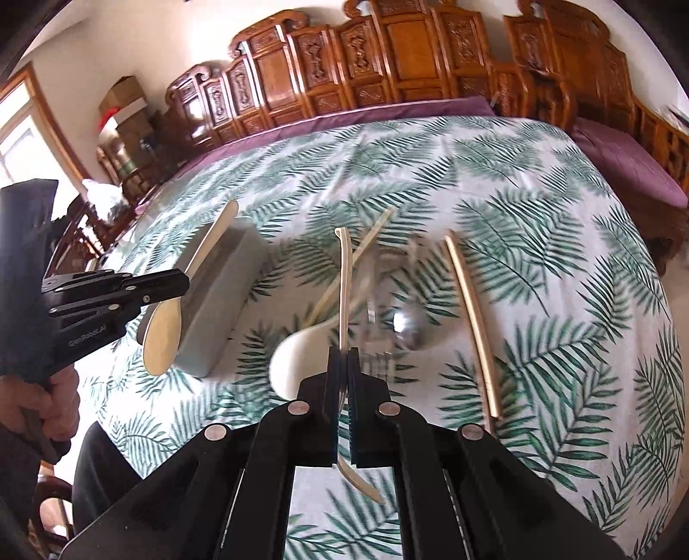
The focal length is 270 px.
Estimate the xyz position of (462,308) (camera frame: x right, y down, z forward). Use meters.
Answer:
(0.111, 0.016, 0.229)

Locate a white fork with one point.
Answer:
[345,276]

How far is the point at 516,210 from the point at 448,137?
0.843ft

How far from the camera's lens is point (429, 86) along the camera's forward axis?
2.877 feet

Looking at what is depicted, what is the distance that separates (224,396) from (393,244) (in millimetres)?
253

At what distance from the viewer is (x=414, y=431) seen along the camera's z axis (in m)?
0.069

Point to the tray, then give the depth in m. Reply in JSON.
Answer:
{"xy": [220, 302], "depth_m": 0.273}

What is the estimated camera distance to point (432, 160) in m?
0.391

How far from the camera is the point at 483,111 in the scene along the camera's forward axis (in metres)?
0.725

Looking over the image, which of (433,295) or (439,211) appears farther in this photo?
(439,211)

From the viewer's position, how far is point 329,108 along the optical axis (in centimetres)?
110.6

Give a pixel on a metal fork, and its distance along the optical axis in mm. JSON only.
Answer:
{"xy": [372, 315], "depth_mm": 253}

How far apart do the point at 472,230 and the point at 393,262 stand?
0.105 m

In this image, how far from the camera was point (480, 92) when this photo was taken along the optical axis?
80.6cm

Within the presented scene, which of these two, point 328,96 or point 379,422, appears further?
point 328,96

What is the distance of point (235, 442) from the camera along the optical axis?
0.225 feet

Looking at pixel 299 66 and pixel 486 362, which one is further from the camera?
pixel 299 66

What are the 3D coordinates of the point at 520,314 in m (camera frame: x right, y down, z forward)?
(0.164, 0.022, 0.205)

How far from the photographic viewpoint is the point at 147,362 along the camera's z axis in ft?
0.525

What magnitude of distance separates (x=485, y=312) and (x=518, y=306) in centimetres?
3.6
